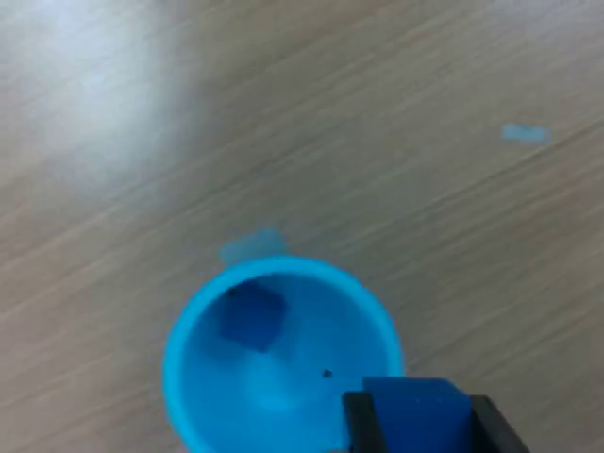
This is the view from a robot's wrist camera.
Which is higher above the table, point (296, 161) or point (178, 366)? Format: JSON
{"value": "point (178, 366)"}
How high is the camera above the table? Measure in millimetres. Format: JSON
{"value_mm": 308}
